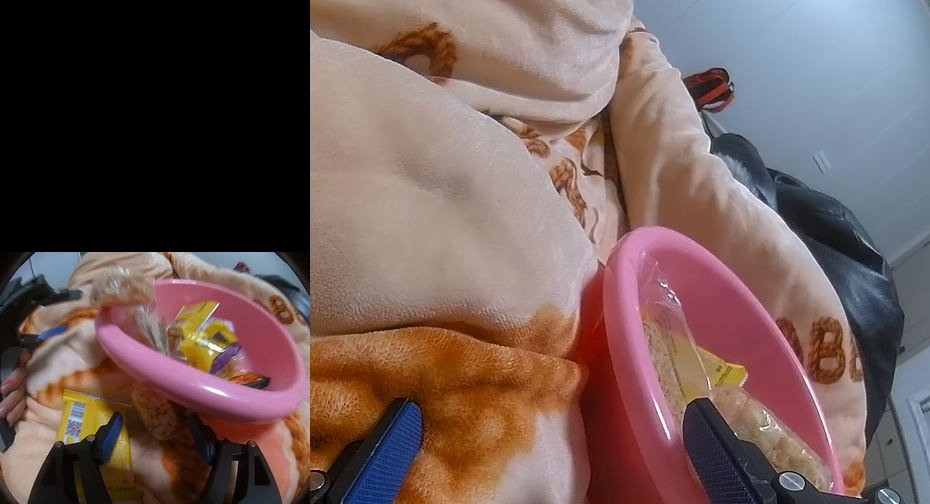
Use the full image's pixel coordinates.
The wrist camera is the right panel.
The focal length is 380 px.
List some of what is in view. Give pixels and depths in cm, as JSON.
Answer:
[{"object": "black bag", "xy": [839, 250], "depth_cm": 60.9}, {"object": "bowl", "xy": [634, 424], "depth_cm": 14.9}]

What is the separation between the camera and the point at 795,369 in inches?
14.27

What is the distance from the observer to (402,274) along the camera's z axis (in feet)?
0.312

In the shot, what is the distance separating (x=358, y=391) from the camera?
77 millimetres

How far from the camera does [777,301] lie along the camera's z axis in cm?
41.3

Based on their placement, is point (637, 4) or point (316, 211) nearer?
point (316, 211)

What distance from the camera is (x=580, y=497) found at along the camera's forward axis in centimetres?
14.0

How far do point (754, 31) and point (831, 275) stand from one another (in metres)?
1.885

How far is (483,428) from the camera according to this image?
98 millimetres

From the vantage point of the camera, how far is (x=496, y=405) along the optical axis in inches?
4.20

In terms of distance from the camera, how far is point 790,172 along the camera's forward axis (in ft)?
7.554

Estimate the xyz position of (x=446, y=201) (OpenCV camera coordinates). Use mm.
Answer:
(-53, -17, 109)

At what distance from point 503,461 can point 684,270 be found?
25.4cm

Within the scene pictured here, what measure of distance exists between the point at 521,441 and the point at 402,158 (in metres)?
0.097

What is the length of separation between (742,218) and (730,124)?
1980mm

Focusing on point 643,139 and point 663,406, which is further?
point 643,139

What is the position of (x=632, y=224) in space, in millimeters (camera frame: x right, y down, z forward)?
(15, -31, 432)

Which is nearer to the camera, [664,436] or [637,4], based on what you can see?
[664,436]
